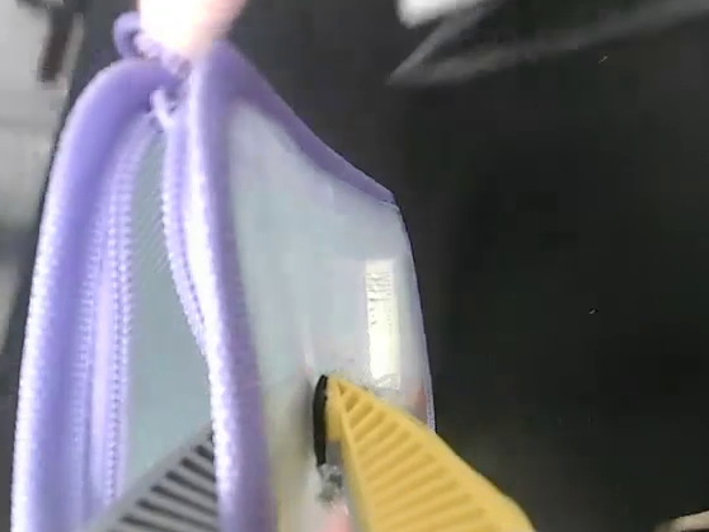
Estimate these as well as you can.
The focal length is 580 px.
**hey which is further back, the spot at (441, 142) or the spot at (267, 76)
1) the spot at (441, 142)
2) the spot at (267, 76)**
2

**How far is the spot at (605, 4) from where the picture was taken?
1) 30 cm
2) 64 cm**
1

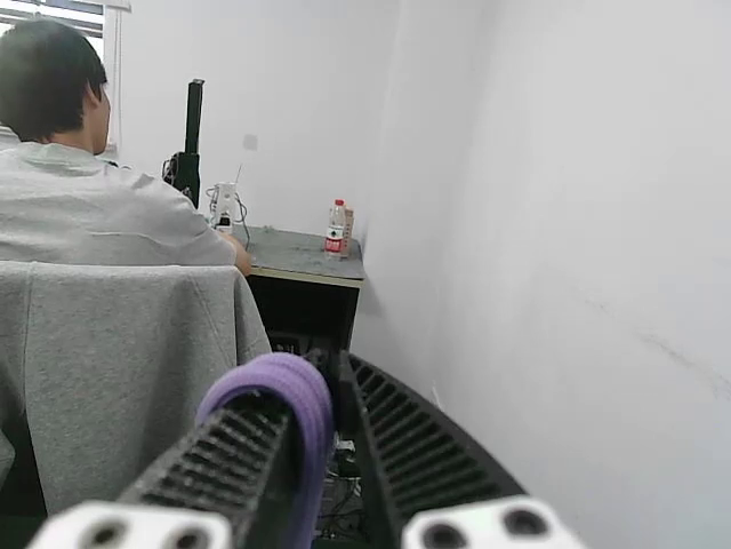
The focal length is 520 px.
**hey which is further back, the spot at (604, 301) or the spot at (538, 17)
1) the spot at (604, 301)
2) the spot at (538, 17)**
2

**How far is the spot at (22, 68) from where the picture was taken?
1) 349 cm
2) 77 cm
3) 164 cm**
2

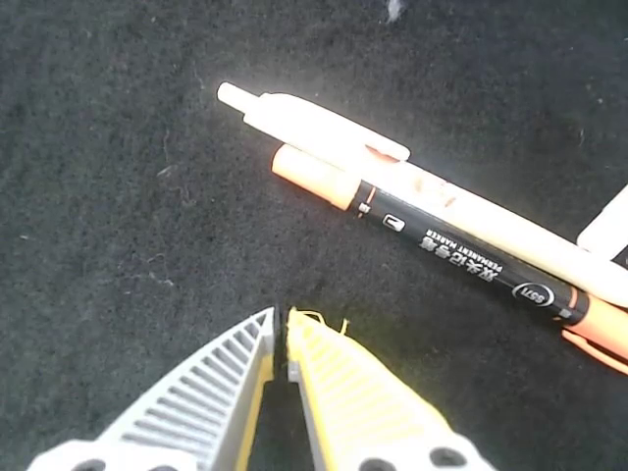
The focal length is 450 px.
**hey which is further back, the pen seen at (324, 129) or the spot at (340, 340)
1) the spot at (340, 340)
2) the pen seen at (324, 129)**
2

**How far is the spot at (236, 345) from where the picture was taken?
1) 11 cm
2) 6 cm**
1

